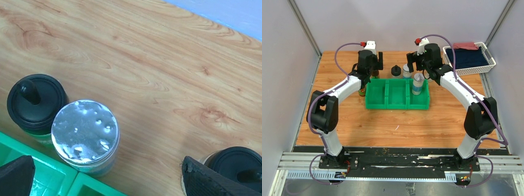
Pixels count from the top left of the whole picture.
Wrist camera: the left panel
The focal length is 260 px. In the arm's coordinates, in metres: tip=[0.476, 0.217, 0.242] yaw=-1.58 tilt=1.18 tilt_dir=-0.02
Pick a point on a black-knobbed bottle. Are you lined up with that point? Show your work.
Black-knobbed bottle: at (37, 102)
Going straight down, the gripper lands at: (107, 185)
Error right in the image ~ -0.072 m
Error up in the image ~ 0.077 m
Image right, in the arm's axes = (cos(yaw), sin(yaw)) = (cos(-1.58), sin(-1.58)) = (-0.009, -1.000)
Image up, in the arm's axes = (-sin(yaw), cos(yaw)) = (1.000, -0.009)
Move = error right * image right + error up * image up = -0.072 * (-0.009, -1.000) + 0.077 * (1.000, -0.009) = (0.078, 0.071) m
Goal = tip + move = (0.476, 0.217) + (0.078, 0.071) = (0.554, 0.288) m
Length of the move = sqrt(0.078**2 + 0.071**2) = 0.105 m
Lined up (within 0.02 m)? 0.105 >= 0.02, so no
